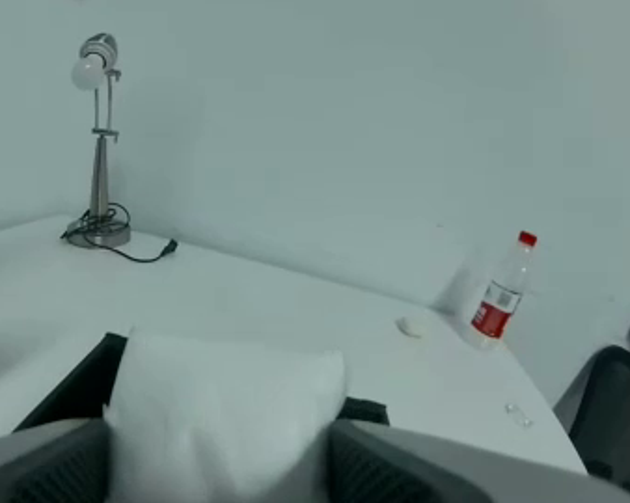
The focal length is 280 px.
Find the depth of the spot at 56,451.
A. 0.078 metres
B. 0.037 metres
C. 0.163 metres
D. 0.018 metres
B
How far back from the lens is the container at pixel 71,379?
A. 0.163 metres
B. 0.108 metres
B
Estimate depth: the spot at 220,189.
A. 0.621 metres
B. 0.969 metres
A
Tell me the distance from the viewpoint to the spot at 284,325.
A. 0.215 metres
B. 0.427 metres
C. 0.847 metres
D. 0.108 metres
B
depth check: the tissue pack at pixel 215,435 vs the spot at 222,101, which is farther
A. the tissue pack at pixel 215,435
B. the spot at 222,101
B
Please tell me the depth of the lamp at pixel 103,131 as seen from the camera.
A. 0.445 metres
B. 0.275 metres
A
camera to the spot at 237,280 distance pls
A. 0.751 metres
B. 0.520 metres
B
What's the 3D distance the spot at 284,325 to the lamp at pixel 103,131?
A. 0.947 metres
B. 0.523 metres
B
